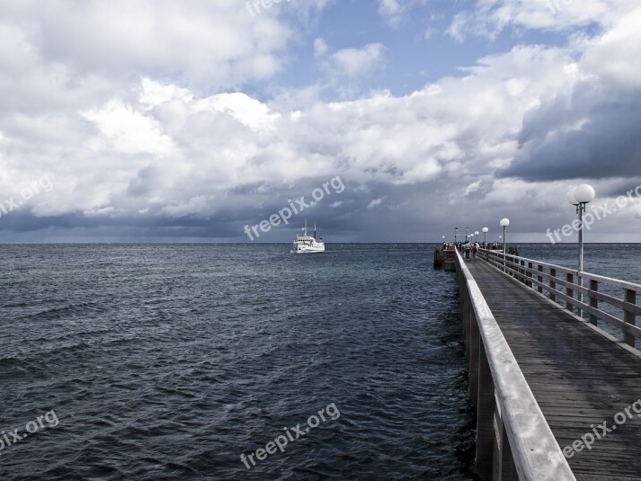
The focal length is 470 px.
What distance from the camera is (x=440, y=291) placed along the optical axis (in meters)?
33.0

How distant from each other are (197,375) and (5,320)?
14.1m

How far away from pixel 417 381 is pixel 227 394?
4.83 metres

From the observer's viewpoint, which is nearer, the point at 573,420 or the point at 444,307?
the point at 573,420

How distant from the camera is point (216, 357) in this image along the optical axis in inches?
570

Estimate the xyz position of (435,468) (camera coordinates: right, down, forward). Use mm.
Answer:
(1868, 3715, 7577)

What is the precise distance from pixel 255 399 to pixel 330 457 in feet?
10.3

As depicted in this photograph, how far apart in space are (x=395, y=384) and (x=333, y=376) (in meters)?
1.68

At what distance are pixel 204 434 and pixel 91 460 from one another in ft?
6.39

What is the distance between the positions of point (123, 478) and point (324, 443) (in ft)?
11.2

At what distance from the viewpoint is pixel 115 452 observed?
8131 millimetres

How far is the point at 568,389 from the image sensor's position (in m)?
5.36

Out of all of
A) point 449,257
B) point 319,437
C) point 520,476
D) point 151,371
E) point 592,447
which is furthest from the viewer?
point 449,257

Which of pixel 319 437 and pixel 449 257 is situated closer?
pixel 319 437

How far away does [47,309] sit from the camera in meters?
24.4

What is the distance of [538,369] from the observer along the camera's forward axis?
612 cm

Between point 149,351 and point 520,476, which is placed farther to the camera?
point 149,351

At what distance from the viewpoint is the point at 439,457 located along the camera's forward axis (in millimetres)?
7981

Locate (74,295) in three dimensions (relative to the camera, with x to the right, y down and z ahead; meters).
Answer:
(-16.65, 3.72, 31.26)

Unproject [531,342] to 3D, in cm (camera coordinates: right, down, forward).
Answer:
(348, 168, 771)

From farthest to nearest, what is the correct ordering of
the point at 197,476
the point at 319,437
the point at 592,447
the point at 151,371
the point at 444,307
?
the point at 444,307 > the point at 151,371 > the point at 319,437 > the point at 197,476 > the point at 592,447

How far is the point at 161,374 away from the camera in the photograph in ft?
41.7

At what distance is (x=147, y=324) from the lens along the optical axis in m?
20.7
